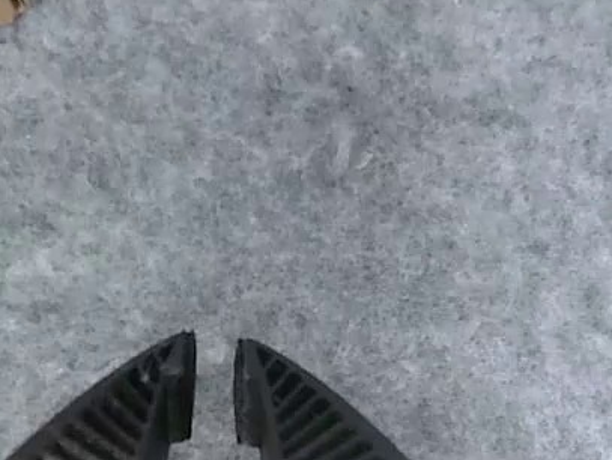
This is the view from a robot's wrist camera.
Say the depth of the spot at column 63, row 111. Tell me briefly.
7.7 inches, roughly.
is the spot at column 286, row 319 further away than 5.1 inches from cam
Yes.
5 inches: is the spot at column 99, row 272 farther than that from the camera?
Yes.
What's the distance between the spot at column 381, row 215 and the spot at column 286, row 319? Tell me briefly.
About 1.7 inches apart.
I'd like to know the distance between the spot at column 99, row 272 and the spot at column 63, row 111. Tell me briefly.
~1.9 inches
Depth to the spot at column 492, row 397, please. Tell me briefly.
8.2 inches.
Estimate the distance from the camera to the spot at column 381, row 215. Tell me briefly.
The depth is 8.3 inches.
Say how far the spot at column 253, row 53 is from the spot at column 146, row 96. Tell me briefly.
About 1.4 inches, straight-line.
